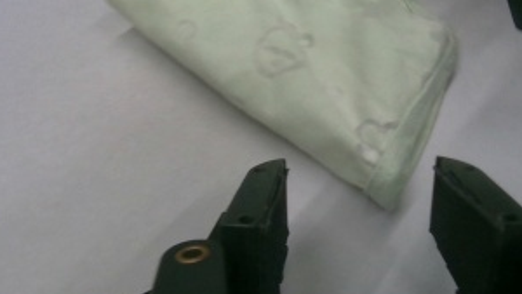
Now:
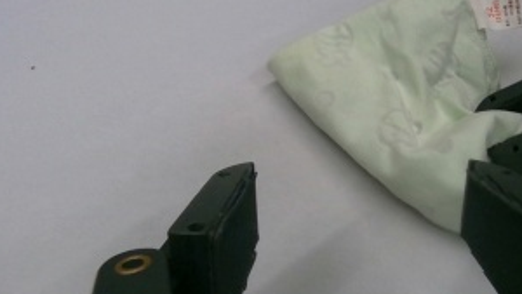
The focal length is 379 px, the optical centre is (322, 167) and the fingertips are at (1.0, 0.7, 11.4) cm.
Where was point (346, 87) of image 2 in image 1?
[209, 12]
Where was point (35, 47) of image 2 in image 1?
out of view
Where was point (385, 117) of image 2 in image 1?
[262, 39]
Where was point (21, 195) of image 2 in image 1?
out of view
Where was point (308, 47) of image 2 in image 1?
out of view
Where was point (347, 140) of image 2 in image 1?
[218, 77]
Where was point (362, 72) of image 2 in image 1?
out of view
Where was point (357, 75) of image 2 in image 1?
out of view
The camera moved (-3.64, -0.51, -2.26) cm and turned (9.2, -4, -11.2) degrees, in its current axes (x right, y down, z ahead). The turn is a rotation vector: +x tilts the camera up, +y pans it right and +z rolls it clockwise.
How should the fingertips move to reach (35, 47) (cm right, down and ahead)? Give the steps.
In image 1: out of view, so can't triangulate
Depth by eye ≈ 19.8 cm
Right of the camera ≈ -15.2 cm
Down from the camera ≈ -6.3 cm
From the fingertips = (right, down, depth) − fingertips = (-15.2, -6.3, 19.8) − (1.0, 0.7, 11.4) = (-16.2, -7.0, 8.4) cm
Between the fingers? no
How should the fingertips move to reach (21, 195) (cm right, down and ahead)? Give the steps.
In image 1: out of view, so can't triangulate
Depth by eye ≈ 14.7 cm
Right of the camera = (x − centre x) × depth ÷ focal length = (21 − 322) × 14.7 ÷ 379 = -11.7 cm
Down from the camera = (y − centre y) × depth ÷ focal length = (195 − 167) × 14.7 ÷ 379 = 1.1 cm
From the fingertips = (right, down, depth) − fingertips = (-11.7, 1.1, 14.7) − (1.0, 0.7, 11.4) = (-12.7, 0.4, 3.3) cm
Between the fingers? no
